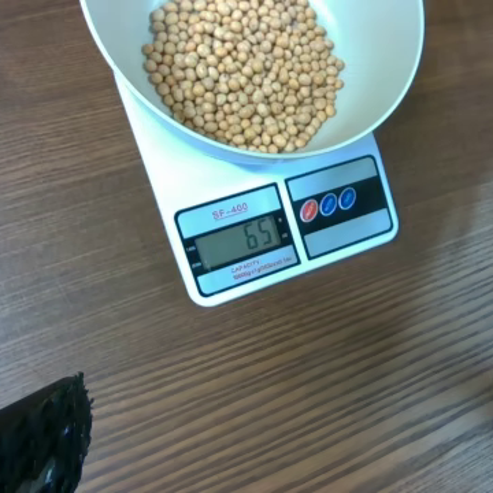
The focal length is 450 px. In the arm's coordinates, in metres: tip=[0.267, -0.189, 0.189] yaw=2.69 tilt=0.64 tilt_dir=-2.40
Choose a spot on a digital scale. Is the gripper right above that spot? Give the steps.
Digital scale: pixel (264, 221)
Spot straight below the gripper: (222, 337)
Error right in the picture ~ 0.023 m
Error up in the picture ~ 0.074 m
Picture right, in the arm's axes = (cos(yaw), sin(yaw)) = (cos(2.69), sin(2.69)) = (-0.900, 0.436)
Picture up, in the arm's axes = (-sin(yaw), cos(yaw)) = (-0.436, -0.900)
Move = error right * picture right + error up * picture up = 0.023 * (-0.900, 0.436) + 0.074 * (-0.436, -0.900) = (-0.053, -0.057) m
Target = tip + move = (0.267, -0.189) + (-0.053, -0.057) = (0.214, -0.246) m
Length of the move = sqrt((-0.053)**2 + (-0.057)**2) = 0.078 m
Lined up (within 0.02 m)? 0.078 >= 0.02, so no
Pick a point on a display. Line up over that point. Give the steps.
Display: pixel (243, 240)
Spot straight below the gripper: (222, 337)
Error right in the picture ~ 0.009 m
Error up in the picture ~ 0.062 m
Picture right, in the arm's axes = (cos(yaw), sin(yaw)) = (cos(2.69), sin(2.69)) = (-0.900, 0.436)
Picture up, in the arm's axes = (-sin(yaw), cos(yaw)) = (-0.436, -0.900)
Move = error right * picture right + error up * picture up = 0.009 * (-0.900, 0.436) + 0.062 * (-0.436, -0.900) = (-0.035, -0.052) m
Target = tip + move = (0.267, -0.189) + (-0.035, -0.052) = (0.232, -0.241) m
Length of the move = sqrt((-0.035)**2 + (-0.052)**2) = 0.063 m
Lined up already (within 0.02 m)? 0.063 >= 0.02, so no
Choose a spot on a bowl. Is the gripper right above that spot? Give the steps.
Bowl: pixel (374, 28)
Spot straight below the gripper: (222, 337)
Error right in the picture ~ 0.078 m
Error up in the picture ~ 0.188 m
Picture right, in the arm's axes = (cos(yaw), sin(yaw)) = (cos(2.69), sin(2.69)) = (-0.900, 0.436)
Picture up, in the arm's axes = (-sin(yaw), cos(yaw)) = (-0.436, -0.900)
Move = error right * picture right + error up * picture up = 0.078 * (-0.900, 0.436) + 0.188 * (-0.436, -0.900) = (-0.152, -0.135) m
Target = tip + move = (0.267, -0.189) + (-0.152, -0.135) = (0.115, -0.324) m
Length of the move = sqrt((-0.152)**2 + (-0.135)**2) = 0.203 m
Lined up (within 0.02 m)? 0.203 >= 0.02, so no
